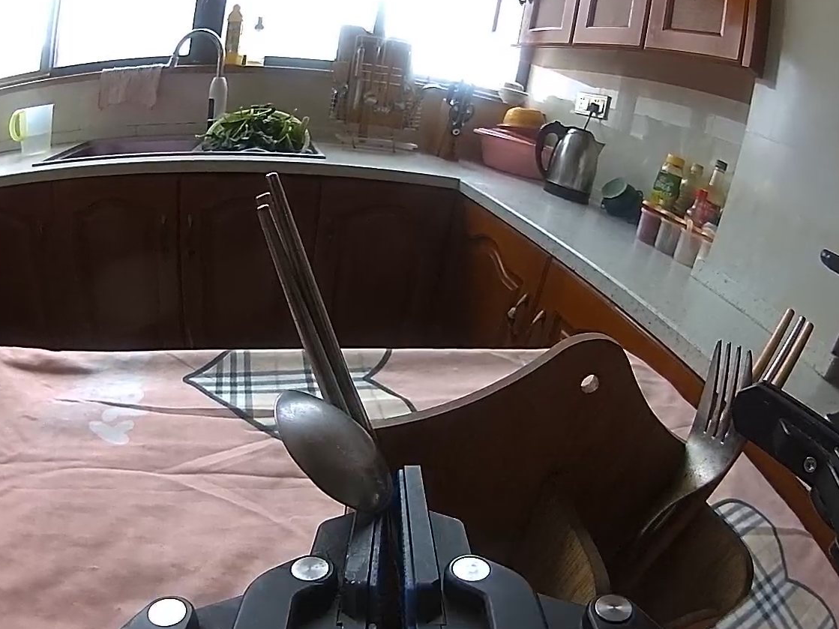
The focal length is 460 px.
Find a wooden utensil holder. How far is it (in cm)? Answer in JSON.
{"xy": [559, 471], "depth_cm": 15.4}
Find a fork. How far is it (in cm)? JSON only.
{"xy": [720, 411], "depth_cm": 15.3}
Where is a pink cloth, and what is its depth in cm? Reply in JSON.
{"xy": [72, 471], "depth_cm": 25.8}
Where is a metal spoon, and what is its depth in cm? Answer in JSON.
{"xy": [334, 448], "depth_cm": 10.3}
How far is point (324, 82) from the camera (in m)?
1.361
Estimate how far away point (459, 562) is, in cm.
8.3
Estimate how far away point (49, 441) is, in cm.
27.3
